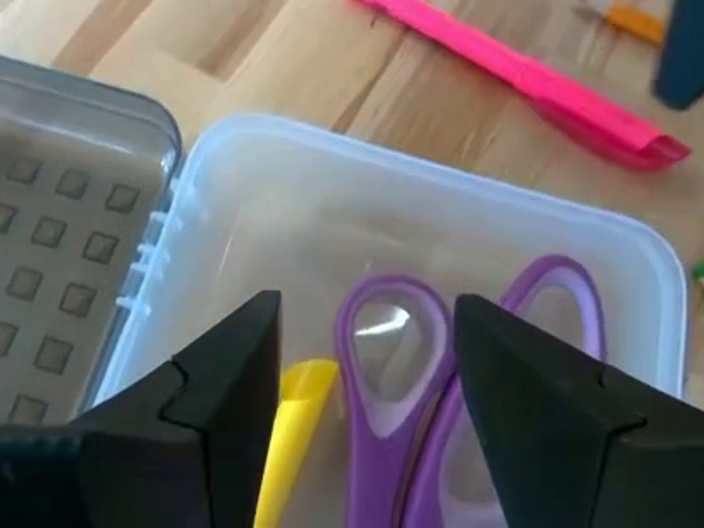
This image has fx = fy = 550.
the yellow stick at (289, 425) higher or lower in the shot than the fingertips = lower
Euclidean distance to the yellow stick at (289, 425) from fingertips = 5cm
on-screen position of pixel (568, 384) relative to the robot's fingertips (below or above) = below
